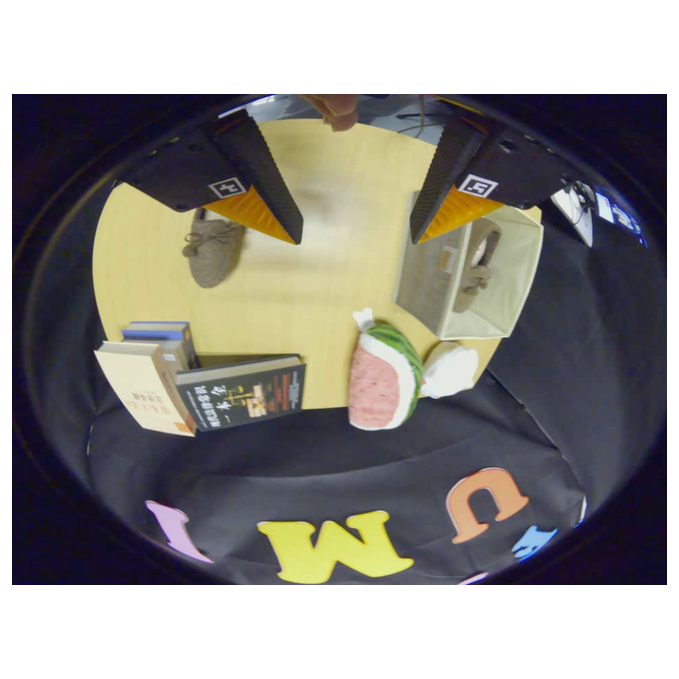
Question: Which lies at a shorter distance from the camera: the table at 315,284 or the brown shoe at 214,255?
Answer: brown shoe

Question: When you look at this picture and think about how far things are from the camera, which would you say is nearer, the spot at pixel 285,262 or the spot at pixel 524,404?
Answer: spot at pixel 285,262

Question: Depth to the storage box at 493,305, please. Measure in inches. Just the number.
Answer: 14

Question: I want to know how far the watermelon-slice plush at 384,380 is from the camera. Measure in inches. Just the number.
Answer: 16

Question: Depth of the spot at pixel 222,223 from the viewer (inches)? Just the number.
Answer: 9

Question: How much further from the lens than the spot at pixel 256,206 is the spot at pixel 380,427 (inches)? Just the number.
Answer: 16

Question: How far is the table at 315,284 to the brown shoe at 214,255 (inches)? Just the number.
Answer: 7

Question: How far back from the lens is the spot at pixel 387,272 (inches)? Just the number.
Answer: 15

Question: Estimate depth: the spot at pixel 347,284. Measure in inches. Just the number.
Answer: 16

